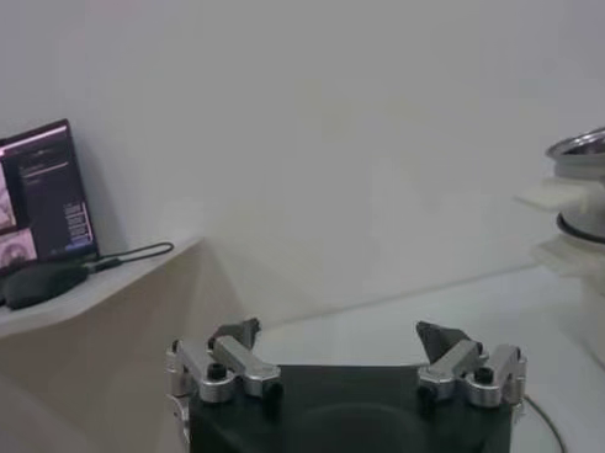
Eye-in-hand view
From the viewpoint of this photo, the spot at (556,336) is 0.437 m away.
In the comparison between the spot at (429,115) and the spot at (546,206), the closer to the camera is the spot at (546,206).
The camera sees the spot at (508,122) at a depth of 0.622 m.
